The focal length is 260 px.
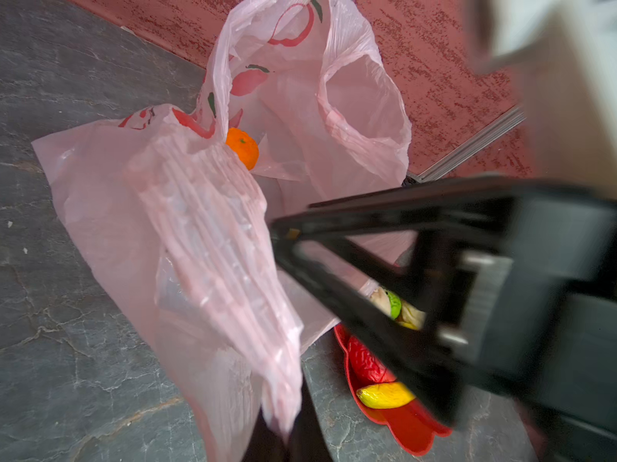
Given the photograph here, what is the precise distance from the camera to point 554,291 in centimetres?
6.8

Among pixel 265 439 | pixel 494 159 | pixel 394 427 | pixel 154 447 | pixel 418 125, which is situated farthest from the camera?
pixel 494 159

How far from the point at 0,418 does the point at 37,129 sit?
0.271 meters

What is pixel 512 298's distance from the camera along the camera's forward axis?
0.070m

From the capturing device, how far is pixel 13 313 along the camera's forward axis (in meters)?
0.201

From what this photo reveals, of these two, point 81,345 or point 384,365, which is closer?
point 384,365

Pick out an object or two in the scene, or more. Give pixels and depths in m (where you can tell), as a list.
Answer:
- thin translucent pale-pink plastic bag (167, 223)
- textured red back wall (419, 60): 0.582 m
- small orange plastic fruit (243, 148)

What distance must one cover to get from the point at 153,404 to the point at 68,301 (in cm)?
12.1

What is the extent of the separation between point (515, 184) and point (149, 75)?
1.667ft

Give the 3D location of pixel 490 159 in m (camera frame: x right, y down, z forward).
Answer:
(0.525, -0.196, 0.805)

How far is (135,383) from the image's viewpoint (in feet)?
0.761

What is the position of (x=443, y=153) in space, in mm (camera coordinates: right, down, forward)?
(422, -230, 863)

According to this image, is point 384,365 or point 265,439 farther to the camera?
point 384,365

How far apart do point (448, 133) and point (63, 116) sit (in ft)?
2.854

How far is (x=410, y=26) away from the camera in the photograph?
0.521 m

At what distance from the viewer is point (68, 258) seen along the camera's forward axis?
0.240 m

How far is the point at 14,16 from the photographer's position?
1.018 feet

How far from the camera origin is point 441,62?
1.958ft
